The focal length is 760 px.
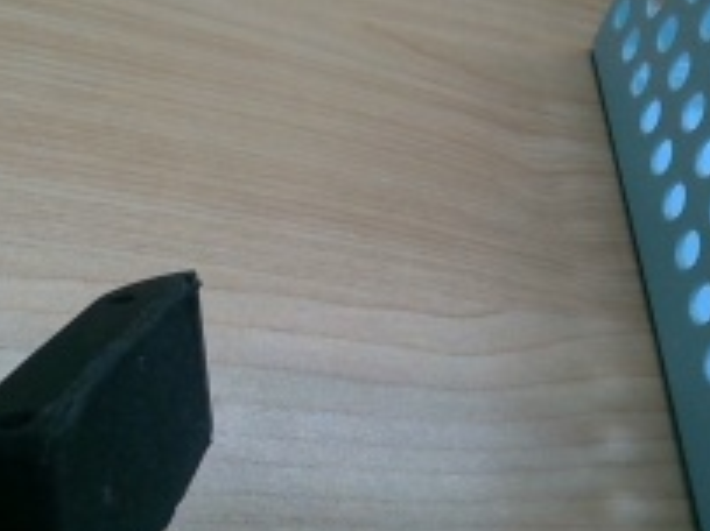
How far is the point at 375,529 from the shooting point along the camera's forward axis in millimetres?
144

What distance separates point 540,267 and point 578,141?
0.052m

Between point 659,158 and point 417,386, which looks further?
point 659,158

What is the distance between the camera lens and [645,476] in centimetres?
16.2

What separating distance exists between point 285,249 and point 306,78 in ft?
0.191

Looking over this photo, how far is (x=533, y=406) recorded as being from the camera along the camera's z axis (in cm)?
16.6

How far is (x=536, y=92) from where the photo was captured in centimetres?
23.0

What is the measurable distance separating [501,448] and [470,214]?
0.063 m

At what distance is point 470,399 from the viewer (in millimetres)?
164

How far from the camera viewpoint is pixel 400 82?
0.715 ft

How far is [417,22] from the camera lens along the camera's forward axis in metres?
0.235

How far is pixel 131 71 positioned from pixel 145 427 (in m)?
0.137

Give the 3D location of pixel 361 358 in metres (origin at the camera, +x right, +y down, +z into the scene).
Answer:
(0.002, 0.020, 0.164)

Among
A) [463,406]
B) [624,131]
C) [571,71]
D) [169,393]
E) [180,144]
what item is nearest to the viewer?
[169,393]

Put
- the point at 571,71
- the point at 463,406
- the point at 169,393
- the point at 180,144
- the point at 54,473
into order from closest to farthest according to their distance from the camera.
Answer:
the point at 54,473
the point at 169,393
the point at 463,406
the point at 180,144
the point at 571,71

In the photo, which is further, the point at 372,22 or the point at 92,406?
the point at 372,22

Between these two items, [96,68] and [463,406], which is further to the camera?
[96,68]

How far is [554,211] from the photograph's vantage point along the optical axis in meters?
0.202

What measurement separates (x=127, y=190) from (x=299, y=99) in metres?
0.053

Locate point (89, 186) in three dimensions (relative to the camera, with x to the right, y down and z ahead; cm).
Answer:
(-5.8, -1.7, 17.4)

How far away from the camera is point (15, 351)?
0.489 ft

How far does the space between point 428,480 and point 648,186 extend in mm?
98

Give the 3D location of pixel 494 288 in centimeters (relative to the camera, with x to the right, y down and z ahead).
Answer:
(3.4, 0.6, 18.3)
